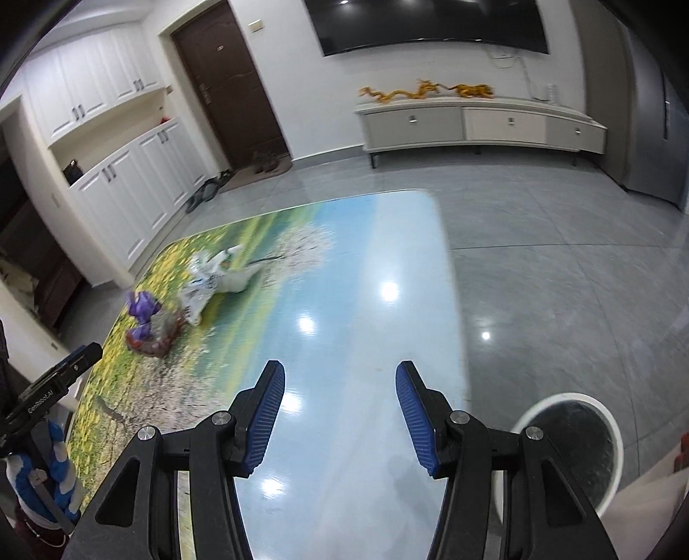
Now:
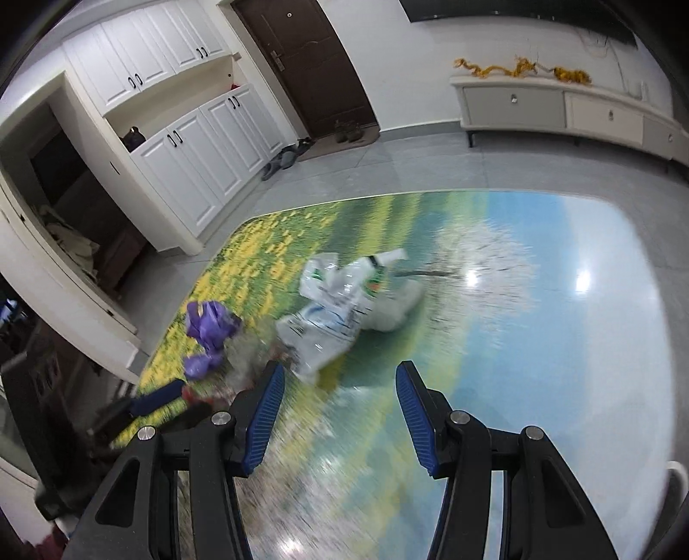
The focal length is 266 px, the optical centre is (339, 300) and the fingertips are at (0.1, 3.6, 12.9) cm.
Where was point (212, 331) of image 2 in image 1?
[144, 307]
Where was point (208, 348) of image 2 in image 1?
[141, 321]
